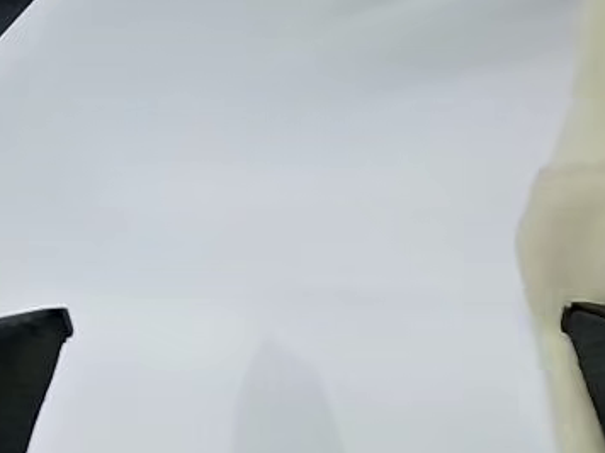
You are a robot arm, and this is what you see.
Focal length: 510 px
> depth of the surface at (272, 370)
From the lens, the surface at (272, 370) is about 13.9 cm away.
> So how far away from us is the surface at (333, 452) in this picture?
The distance from the camera to the surface at (333, 452) is 11.2 cm.
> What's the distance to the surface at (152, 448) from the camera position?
Measured from the camera, the surface at (152, 448) is 14.1 cm away.
